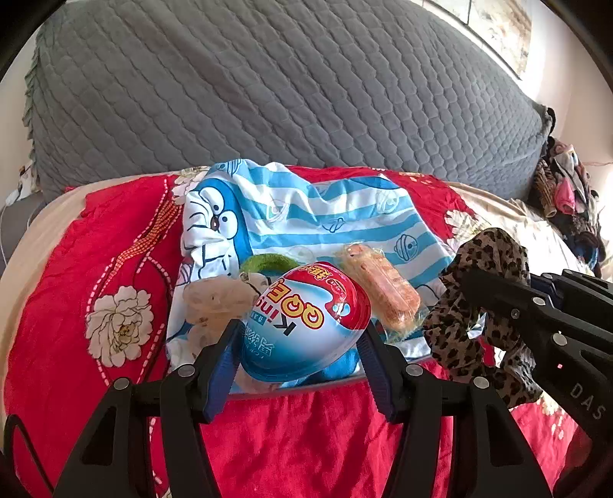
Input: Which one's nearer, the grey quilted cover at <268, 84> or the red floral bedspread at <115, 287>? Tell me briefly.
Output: The red floral bedspread, I think.
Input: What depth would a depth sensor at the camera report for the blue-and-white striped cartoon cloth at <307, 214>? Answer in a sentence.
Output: The blue-and-white striped cartoon cloth at <307, 214> sits about 296 mm away.
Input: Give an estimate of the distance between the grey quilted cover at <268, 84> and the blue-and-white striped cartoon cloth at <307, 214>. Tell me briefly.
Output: Estimated: 330 mm.
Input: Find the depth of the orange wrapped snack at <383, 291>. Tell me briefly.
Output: 196 mm.
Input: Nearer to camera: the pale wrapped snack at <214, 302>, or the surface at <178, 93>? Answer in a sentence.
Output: Pretty sure it's the pale wrapped snack at <214, 302>.
